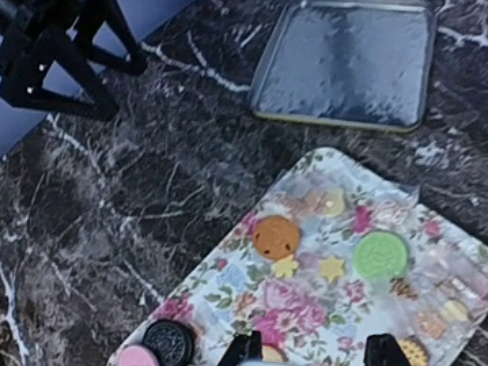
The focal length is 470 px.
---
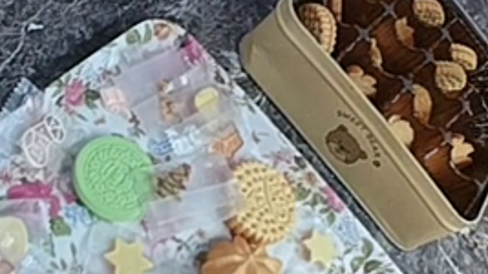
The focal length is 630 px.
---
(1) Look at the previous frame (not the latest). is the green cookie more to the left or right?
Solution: right
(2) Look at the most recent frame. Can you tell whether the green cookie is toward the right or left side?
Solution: left
